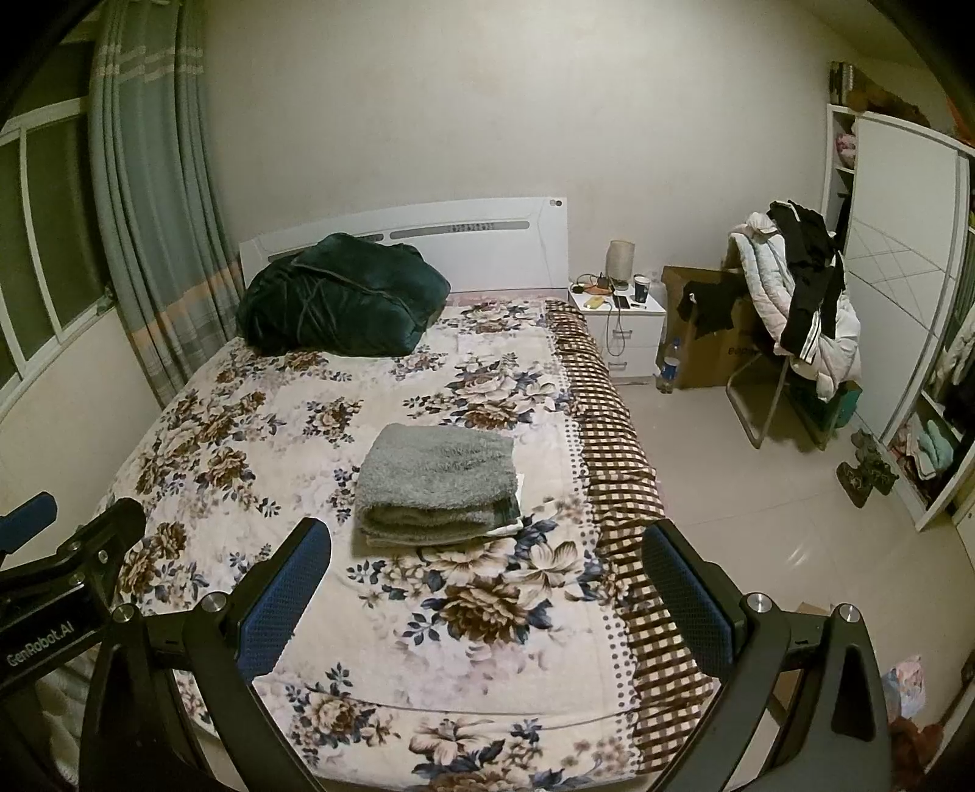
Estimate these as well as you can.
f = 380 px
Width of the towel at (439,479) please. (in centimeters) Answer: 30.4 cm.
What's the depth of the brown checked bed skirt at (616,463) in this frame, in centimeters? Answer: 87.6 cm.
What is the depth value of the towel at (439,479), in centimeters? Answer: 69.6 cm.
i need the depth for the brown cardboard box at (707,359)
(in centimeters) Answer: 178.7 cm.
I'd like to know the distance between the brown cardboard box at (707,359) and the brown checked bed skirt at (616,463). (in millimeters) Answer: 1345 mm.
